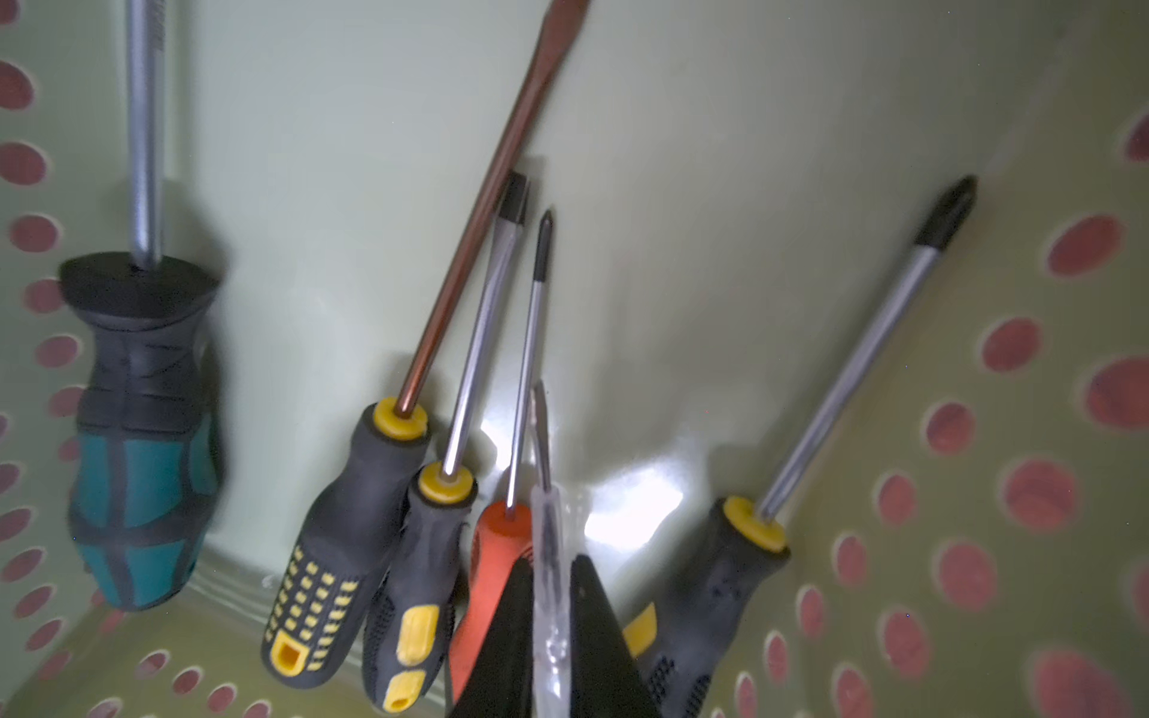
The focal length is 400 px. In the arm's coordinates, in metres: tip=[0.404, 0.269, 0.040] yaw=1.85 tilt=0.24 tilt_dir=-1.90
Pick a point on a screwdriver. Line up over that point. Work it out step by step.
Screwdriver: at (680, 634)
Where the gripper would land: (565, 508)
Offset right in the image ≈ 0.032 m
Offset up in the image ≈ -0.015 m
Image right, in the arm's axes = (cos(yaw), sin(yaw)) = (cos(1.85), sin(1.85)) = (-0.276, 0.961)
Image up, in the arm's axes = (-sin(yaw), cos(yaw)) = (-0.961, -0.276)
Move = offset right × image right + offset up × image up = 0.032 × (-0.276, 0.961) + (-0.015) × (-0.961, -0.276) = (0.006, 0.035) m
New position = tip + move = (0.404, 0.269) + (0.006, 0.035) = (0.410, 0.304) m
Distance to move = √(0.006² + 0.035²) = 0.036 m
Lined up already (within 0.02 m)? 0.036 ≥ 0.02, so no
